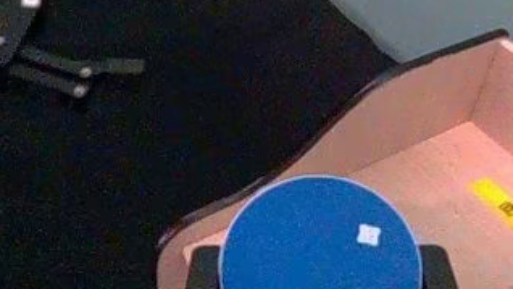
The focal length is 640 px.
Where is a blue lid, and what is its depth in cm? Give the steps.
Location: (320, 268)
Edges: (220, 272), (420, 272)
Span in the image = 420 − 220 = 200 px
True span ≈ 4.7 cm
Depth = focal length × true span ÷ span in the image = 640 × 4.7 ÷ 200 = 15.0 cm
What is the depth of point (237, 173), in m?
0.408
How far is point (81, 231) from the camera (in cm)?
36.1
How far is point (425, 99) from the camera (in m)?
0.304
